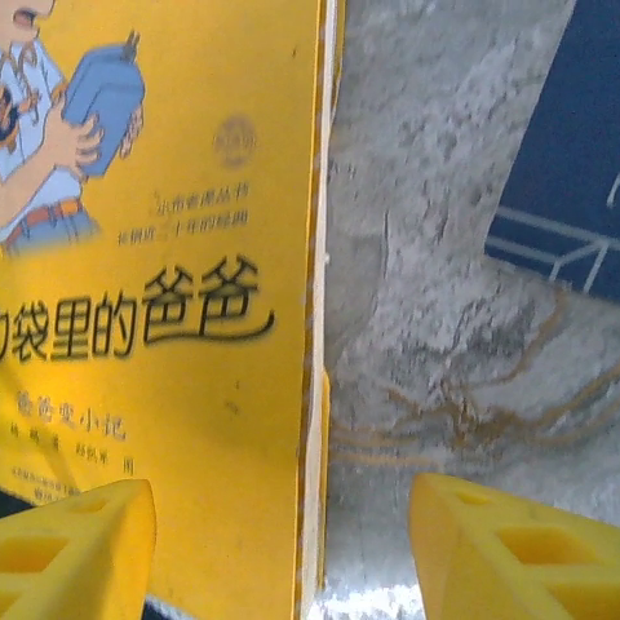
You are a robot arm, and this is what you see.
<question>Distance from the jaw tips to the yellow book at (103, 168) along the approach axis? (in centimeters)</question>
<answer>5.0 cm</answer>
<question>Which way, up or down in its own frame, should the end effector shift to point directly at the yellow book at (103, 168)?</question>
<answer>Up</answer>
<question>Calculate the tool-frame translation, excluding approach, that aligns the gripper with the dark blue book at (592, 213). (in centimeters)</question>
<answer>5.5 cm to the right, then 4.9 cm up</answer>
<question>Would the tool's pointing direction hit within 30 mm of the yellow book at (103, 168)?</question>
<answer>No</answer>
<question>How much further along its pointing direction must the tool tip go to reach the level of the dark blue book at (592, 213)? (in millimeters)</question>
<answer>19 mm</answer>
